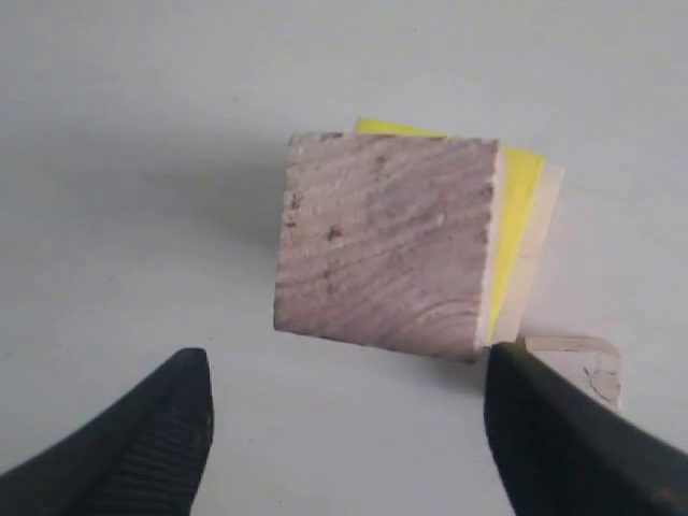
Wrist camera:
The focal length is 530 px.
Taking point (434, 306) as the reference, how far behind it is point (485, 89) in depth?
approximately 0.179 m

I need to know which of point (33, 345) and point (290, 458) is farther from the camera.
point (33, 345)

Which is further into the scene, point (481, 326) or point (146, 160)?
point (146, 160)

Say how far point (481, 326) is from point (290, 458).
approximately 0.254 m

Please tell me the depth of point (260, 444) as seen from the camera.
approximately 0.339 m

